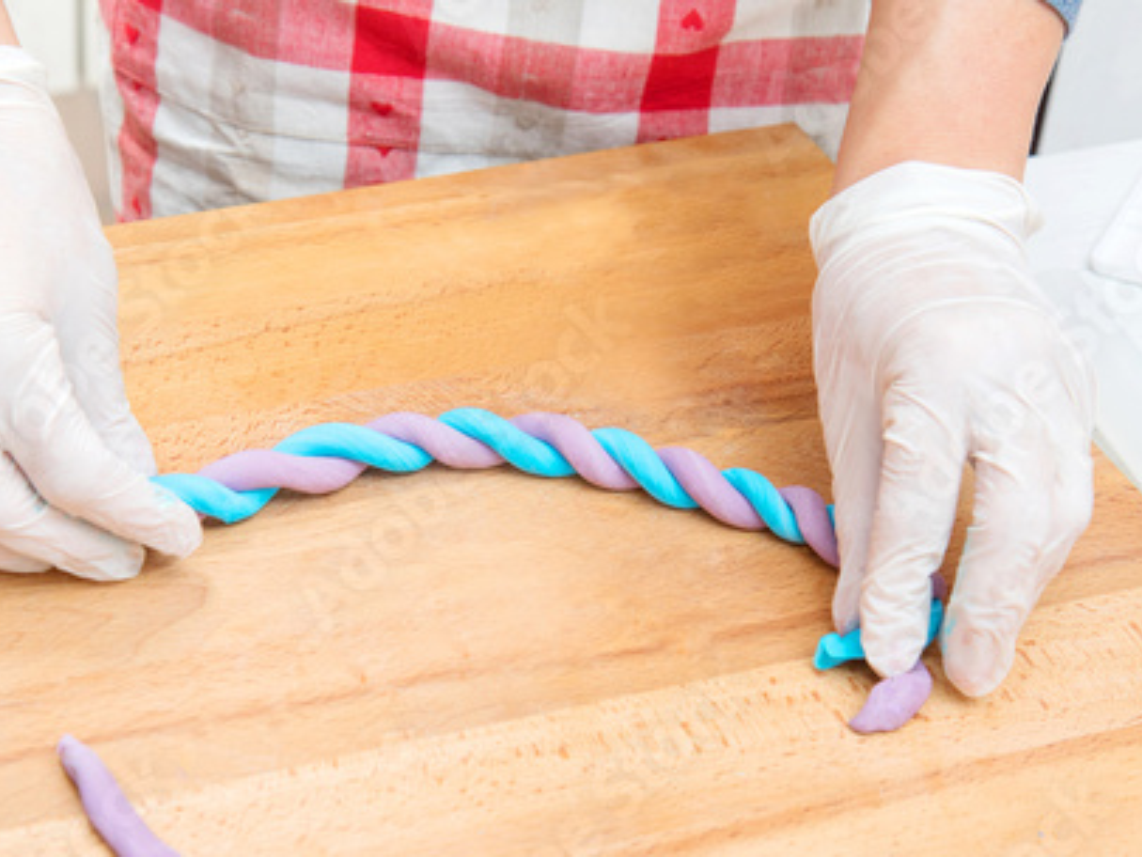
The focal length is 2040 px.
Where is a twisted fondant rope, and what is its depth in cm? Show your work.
Location: (506, 449)
Edges: (156, 477), (821, 500)
Apparent span = sqrt((821 - 156)^2 + (500 - 477)^2) = 665 px
Real span: about 22.8 cm
Depth = focal length * real span / apparent span = 2040 * 22.8 / 665 = 69.9 cm
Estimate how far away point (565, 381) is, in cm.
74.5
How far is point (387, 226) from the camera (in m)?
0.80
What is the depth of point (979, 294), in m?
0.66
